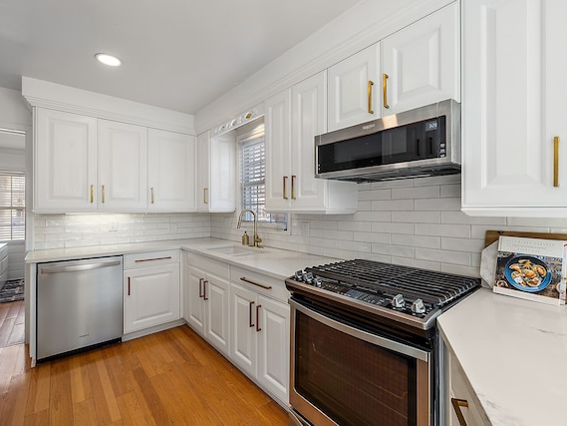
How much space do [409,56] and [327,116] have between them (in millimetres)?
570

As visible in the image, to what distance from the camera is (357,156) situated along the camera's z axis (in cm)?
155

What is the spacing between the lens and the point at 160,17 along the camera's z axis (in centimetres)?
178

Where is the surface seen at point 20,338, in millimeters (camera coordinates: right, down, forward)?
(-2658, 1270, 2959)

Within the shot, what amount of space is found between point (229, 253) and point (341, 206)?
56.7 inches

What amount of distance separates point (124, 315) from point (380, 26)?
3201 mm

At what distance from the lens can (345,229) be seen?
216 cm

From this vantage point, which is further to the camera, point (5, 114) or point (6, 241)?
point (6, 241)

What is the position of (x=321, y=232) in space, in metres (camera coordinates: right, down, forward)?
(0.32, 0.17, 2.37)

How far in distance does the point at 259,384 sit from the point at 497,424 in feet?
6.16

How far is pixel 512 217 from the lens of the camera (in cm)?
136

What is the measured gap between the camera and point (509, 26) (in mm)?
1090

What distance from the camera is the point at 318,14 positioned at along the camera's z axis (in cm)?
173

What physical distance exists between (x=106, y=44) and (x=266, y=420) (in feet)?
9.09

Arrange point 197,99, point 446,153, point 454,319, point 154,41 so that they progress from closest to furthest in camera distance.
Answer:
point 454,319 → point 446,153 → point 154,41 → point 197,99

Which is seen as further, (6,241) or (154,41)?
(6,241)

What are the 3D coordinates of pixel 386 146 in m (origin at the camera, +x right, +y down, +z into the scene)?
(0.51, -0.33, 1.41)

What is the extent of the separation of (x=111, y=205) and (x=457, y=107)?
3169 mm

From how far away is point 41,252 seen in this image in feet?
9.08

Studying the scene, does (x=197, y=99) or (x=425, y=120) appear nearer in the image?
(x=425, y=120)

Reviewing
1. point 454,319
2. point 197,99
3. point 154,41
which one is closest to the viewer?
point 454,319

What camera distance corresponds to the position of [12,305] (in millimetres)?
3768

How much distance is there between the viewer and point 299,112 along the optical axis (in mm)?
2041
